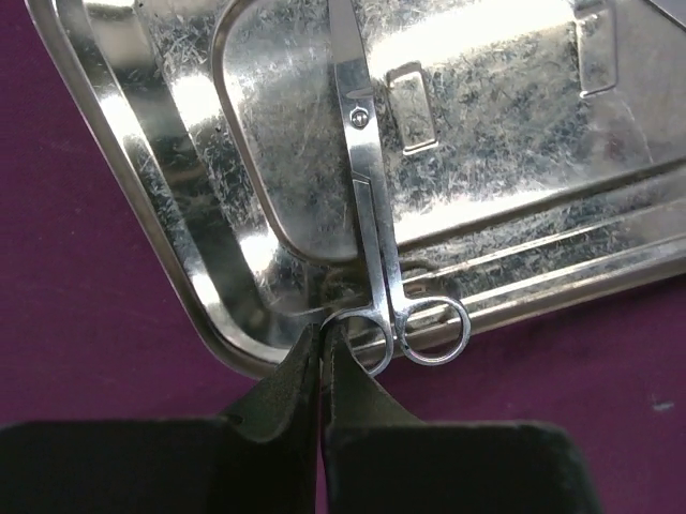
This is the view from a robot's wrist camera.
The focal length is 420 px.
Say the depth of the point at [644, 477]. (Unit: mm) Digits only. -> 208
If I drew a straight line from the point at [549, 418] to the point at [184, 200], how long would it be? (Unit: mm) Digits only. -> 176
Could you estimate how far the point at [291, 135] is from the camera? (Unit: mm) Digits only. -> 134
